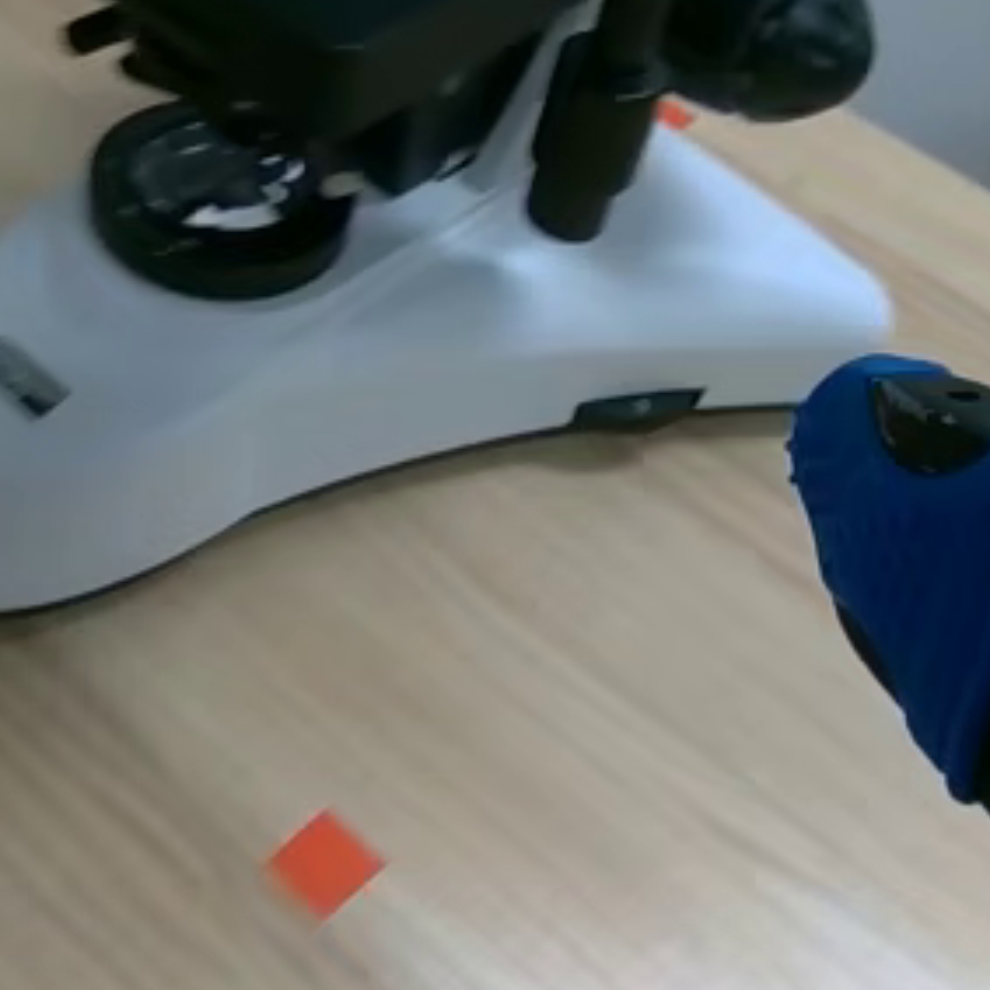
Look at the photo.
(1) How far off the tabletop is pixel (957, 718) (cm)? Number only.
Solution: 21.8
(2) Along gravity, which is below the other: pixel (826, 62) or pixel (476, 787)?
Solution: pixel (476, 787)
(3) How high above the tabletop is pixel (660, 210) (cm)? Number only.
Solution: 5.7
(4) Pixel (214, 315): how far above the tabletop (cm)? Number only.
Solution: 7.3
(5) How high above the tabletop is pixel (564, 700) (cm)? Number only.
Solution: 0.0
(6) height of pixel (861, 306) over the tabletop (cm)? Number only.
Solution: 4.2
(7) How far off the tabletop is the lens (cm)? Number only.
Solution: 29.8
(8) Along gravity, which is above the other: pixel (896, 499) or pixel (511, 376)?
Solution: pixel (896, 499)
